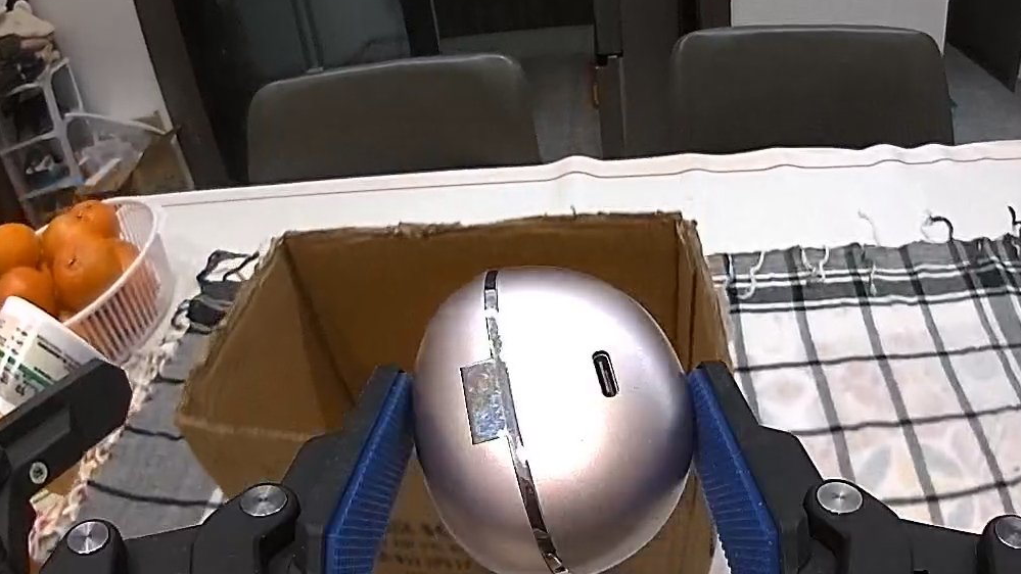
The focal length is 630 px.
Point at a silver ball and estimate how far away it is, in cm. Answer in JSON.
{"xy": [557, 455], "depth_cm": 9.5}
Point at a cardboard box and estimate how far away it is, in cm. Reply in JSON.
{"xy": [335, 306], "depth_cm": 36.7}
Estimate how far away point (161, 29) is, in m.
1.498
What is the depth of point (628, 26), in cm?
165.2
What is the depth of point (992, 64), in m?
2.533
